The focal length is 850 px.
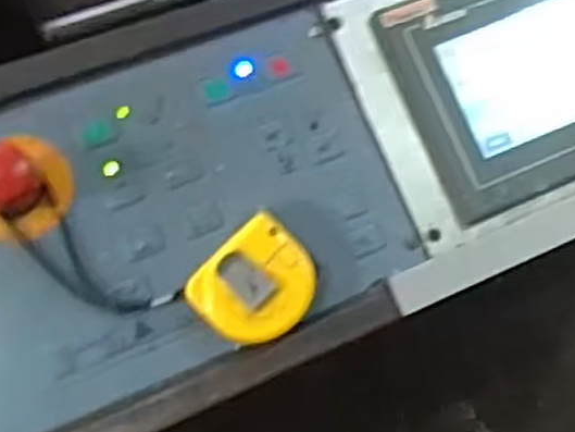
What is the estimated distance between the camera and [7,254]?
0.55 m

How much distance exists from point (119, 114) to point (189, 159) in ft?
0.17

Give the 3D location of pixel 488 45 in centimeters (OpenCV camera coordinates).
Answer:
(18.8, -16.0, 77.5)

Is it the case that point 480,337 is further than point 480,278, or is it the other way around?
point 480,337

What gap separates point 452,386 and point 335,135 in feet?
3.30

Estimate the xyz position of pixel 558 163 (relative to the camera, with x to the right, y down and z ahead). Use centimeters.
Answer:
(18.7, -3.6, 56.9)

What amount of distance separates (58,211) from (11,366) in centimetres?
9.4

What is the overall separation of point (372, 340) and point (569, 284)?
38.5 centimetres

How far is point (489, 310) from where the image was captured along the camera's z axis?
4.980 ft

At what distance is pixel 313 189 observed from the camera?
1.858 feet

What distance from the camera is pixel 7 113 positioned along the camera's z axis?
1.840ft

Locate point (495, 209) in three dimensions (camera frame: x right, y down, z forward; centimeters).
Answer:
(14.1, -0.4, 56.5)

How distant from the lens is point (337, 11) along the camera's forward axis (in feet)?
1.91

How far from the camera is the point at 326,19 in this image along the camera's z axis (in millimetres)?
583

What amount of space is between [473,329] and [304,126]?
1.02 meters

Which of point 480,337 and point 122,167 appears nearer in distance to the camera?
point 122,167

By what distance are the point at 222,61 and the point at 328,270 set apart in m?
0.15

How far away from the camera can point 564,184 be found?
56.9 cm

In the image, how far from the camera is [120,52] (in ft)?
1.88

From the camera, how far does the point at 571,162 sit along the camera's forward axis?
0.57 metres
